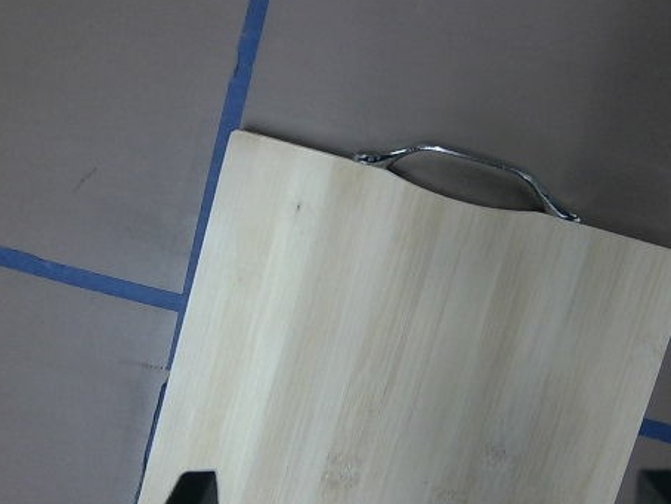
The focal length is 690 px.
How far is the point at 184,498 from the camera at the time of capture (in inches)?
5.29

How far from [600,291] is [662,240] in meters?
0.044

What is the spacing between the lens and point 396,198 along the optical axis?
34.1cm

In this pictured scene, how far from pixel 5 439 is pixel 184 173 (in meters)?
0.182

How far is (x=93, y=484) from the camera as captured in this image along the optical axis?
0.390m

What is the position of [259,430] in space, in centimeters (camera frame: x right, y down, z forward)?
(-3.9, 9.3, 36.0)

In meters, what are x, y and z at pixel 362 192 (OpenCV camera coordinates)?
(0.014, -0.030, 0.342)

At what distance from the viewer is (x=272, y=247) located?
349 mm

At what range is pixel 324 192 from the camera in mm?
344

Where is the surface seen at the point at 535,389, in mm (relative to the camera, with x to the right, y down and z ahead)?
(101, 70, 344)

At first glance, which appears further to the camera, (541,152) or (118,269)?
(118,269)

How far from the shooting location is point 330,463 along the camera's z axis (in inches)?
14.10

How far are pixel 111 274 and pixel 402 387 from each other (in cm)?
16.6

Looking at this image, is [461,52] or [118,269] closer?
[461,52]

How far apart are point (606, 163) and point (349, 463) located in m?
0.203

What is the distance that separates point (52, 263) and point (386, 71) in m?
0.205

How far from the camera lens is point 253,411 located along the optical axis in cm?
35.9

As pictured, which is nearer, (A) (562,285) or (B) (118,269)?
(A) (562,285)

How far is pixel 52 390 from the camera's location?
15.18 inches

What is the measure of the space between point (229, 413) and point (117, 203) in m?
0.125

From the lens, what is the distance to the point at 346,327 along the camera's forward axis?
1.148 ft
